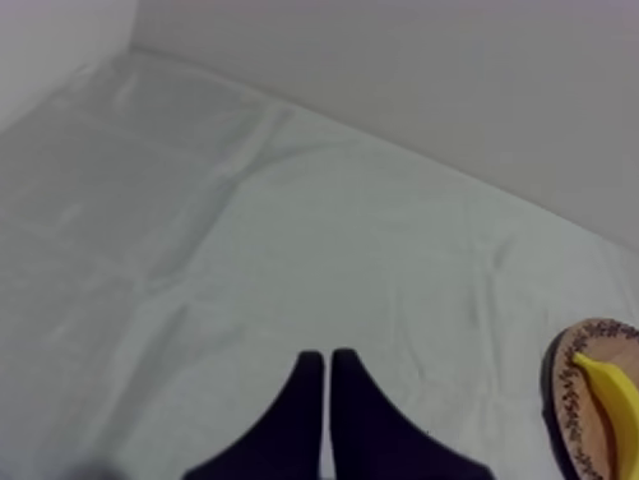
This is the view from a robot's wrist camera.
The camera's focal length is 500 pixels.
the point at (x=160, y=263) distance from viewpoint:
37 cm
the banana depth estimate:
35 cm
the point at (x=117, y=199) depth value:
41 cm
